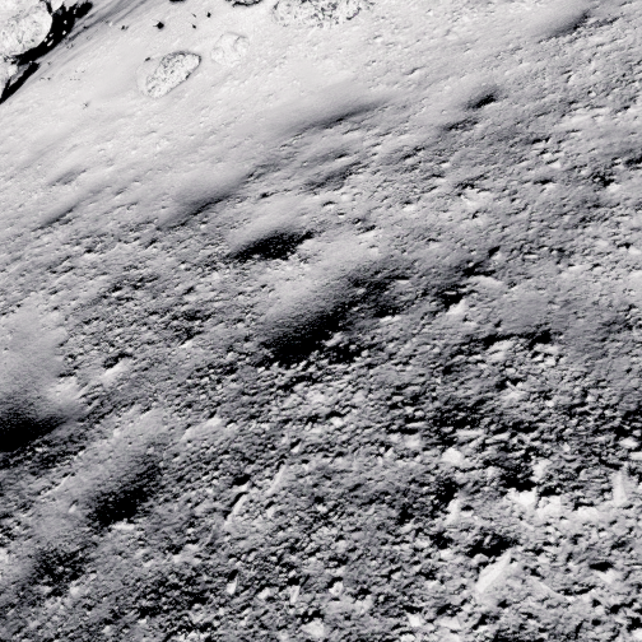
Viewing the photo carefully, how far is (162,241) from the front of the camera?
373 cm

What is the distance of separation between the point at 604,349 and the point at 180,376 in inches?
91.9

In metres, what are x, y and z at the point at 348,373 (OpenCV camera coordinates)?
(0.14, 0.29, 2.25)

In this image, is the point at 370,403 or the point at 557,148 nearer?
the point at 370,403

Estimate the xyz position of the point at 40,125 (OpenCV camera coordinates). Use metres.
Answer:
(-4.77, -3.31, 6.74)

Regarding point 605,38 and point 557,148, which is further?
point 605,38

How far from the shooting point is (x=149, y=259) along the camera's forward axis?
3.60 metres

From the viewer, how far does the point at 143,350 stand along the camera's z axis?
9.41 ft

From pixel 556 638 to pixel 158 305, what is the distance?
297cm

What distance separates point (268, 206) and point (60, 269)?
7.21 ft

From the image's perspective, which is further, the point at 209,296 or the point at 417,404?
the point at 209,296

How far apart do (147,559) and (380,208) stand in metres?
2.69

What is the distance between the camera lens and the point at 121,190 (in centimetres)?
474

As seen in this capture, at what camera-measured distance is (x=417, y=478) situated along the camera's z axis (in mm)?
1774

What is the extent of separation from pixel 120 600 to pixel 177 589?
287 mm

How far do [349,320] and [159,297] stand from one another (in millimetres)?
1633

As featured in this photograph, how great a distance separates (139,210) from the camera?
424 centimetres

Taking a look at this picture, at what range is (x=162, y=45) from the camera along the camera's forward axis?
6486mm

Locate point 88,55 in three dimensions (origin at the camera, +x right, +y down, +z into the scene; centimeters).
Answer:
(-433, -492, 746)

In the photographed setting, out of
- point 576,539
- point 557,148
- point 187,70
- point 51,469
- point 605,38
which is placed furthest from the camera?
point 187,70

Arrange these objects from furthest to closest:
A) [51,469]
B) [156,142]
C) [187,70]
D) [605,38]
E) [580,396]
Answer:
[187,70]
[156,142]
[605,38]
[51,469]
[580,396]

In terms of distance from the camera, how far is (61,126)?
21.2ft

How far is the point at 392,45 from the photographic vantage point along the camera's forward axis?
4.82 m
